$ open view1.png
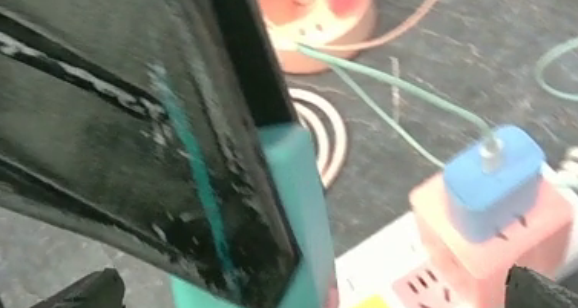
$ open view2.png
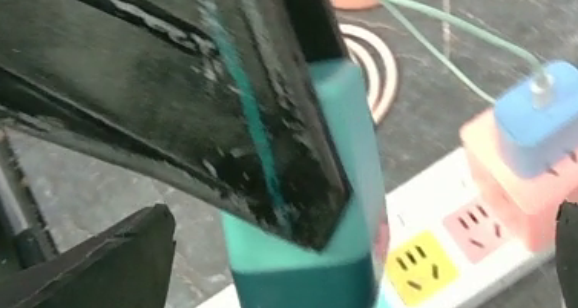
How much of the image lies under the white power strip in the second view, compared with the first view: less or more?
More.

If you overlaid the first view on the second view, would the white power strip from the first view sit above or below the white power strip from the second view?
Below.

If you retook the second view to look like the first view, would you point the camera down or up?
Up.

